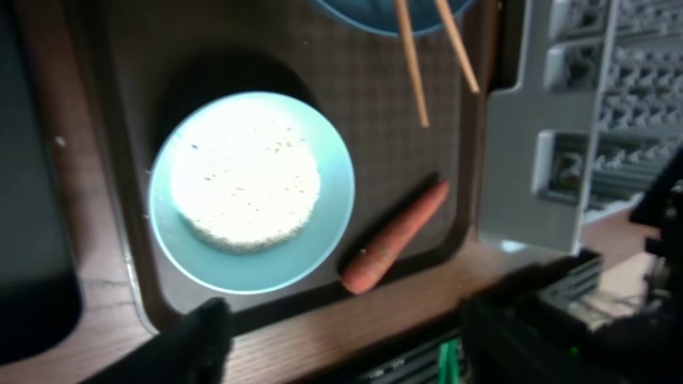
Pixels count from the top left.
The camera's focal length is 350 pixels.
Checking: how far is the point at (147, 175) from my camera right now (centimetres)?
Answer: 20.9cm.
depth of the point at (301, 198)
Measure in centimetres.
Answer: 24.7cm.
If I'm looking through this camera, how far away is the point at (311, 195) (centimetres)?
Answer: 24.9cm.
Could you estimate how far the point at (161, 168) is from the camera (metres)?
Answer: 0.181m.
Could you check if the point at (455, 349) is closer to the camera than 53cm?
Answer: Yes.
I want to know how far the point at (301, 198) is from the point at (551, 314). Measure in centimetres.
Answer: 33.3cm.
